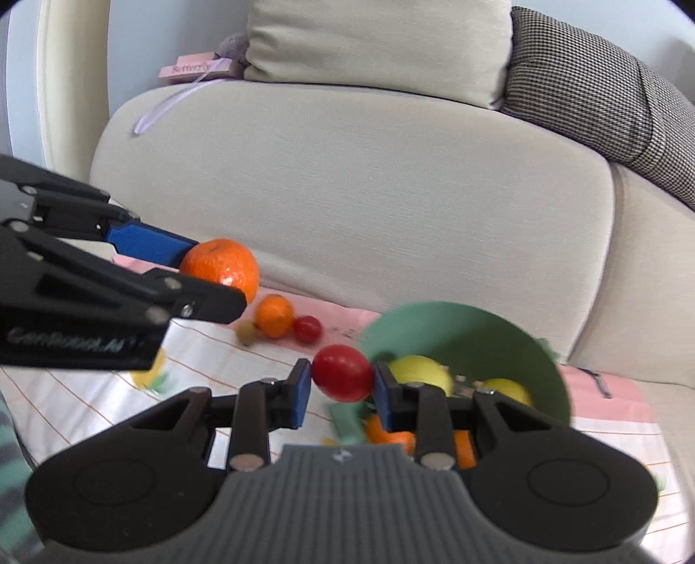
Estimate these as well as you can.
**Question:** Quick one: depth of the surface at column 115, row 197?
**Answer:** roughly 51.6 centimetres

**Question:** Going by depth from the camera, is the surface at column 545, row 227 the nearer one relative to the surface at column 98, row 374? (Y/N)
**Answer:** N

**Question:** What's the depth to the surface at column 409, row 411?
**Answer:** roughly 9.7 centimetres

